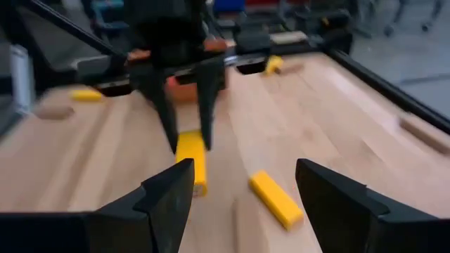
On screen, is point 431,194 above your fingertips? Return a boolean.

False.

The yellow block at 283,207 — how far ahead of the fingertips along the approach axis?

About 10.8 centimeters along the axis.

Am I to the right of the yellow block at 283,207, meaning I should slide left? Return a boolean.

False

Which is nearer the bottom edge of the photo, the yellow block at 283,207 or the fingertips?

The yellow block at 283,207 is nearer the bottom of the photo than the fingertips.

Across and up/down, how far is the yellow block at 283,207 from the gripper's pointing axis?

Move 5.2 centimeters right and 11.4 centimeters down.

